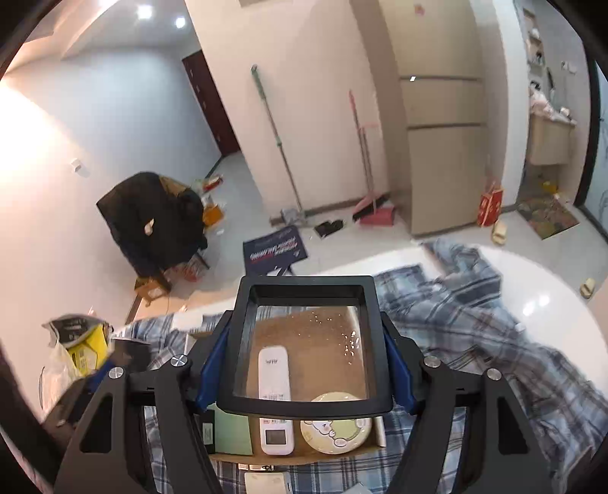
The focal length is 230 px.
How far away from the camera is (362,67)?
3.447ft

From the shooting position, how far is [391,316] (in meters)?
0.294

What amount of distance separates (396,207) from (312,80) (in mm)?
1027

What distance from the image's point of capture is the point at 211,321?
37.6 centimetres

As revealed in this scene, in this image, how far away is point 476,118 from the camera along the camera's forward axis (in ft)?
2.624

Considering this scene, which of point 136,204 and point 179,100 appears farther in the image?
point 179,100

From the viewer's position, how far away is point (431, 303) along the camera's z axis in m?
0.276

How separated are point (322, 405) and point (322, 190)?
1.662 m

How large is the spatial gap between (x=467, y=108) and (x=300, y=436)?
136.2 cm

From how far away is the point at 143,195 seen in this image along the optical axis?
1099 millimetres

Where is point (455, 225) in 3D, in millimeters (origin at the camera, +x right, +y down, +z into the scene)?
(1006, -185, 1295)

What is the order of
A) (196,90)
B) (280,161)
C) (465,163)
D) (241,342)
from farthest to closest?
(196,90)
(280,161)
(465,163)
(241,342)

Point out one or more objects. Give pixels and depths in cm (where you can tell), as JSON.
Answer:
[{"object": "black-framed clear lid", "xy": [307, 342]}, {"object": "white round table", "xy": [539, 288]}, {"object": "blue plaid cloth", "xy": [474, 323], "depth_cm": 21.7}, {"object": "white remote", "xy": [274, 395], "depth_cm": 7.9}, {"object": "round yellow tin", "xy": [336, 425], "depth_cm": 18.0}]

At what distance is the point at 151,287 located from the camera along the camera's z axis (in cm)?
152.8

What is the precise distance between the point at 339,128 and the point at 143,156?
207.1 cm

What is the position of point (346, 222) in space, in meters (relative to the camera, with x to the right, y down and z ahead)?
(0.307, -0.221, 1.632)

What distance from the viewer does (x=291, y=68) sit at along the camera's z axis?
3.512 ft

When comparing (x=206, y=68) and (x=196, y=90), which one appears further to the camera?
(x=196, y=90)
